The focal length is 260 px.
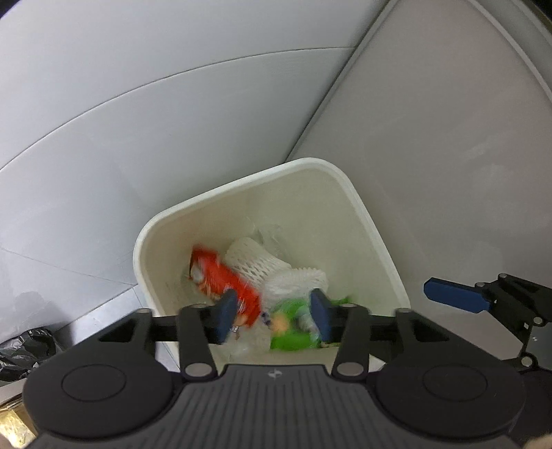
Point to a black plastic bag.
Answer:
(24, 349)

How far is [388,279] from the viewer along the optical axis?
22.2cm

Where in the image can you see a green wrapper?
(290, 328)

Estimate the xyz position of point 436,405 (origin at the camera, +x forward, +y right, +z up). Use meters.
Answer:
(0.042, 0.041, -0.043)

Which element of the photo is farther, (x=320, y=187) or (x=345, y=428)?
(x=320, y=187)

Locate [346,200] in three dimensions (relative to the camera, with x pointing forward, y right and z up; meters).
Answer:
(0.231, 0.069, 0.030)

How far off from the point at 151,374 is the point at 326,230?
236mm

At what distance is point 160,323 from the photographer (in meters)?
0.081

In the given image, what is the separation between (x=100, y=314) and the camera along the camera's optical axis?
467 mm

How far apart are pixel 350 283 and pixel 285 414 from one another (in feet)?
0.781

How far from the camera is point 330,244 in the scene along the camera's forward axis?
275 millimetres

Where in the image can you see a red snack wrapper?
(224, 276)

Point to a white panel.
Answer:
(431, 155)

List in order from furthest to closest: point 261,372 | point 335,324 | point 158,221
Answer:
1. point 158,221
2. point 335,324
3. point 261,372

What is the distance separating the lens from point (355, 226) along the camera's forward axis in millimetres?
236

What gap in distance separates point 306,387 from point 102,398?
53 millimetres

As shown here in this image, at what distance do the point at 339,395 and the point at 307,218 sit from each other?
0.238m

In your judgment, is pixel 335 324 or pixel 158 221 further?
pixel 158 221

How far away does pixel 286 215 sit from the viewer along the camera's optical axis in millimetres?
300

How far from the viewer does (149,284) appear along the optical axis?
0.638ft

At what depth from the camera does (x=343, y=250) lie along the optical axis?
263mm

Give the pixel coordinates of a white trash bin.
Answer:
(152, 276)
